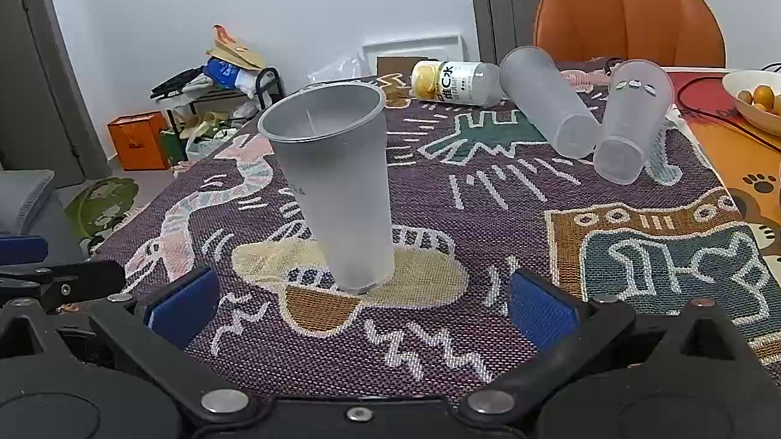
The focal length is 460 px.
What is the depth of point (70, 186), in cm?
263.2
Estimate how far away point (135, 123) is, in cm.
237.5
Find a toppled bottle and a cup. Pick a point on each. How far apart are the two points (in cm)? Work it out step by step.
Toppled bottle: pixel (459, 83), depth ≈ 58.5 cm
Cup: pixel (334, 186), depth ≈ 27.8 cm
Difference in the image plane ≈ 19.0 cm
Depth difference = 58.5 − 27.8 = 30.7 cm
Total distance = √(difference in the image plane² + depth difference²) = √(19.0² + 30.7²) = 36.1 cm
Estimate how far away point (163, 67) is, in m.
2.29
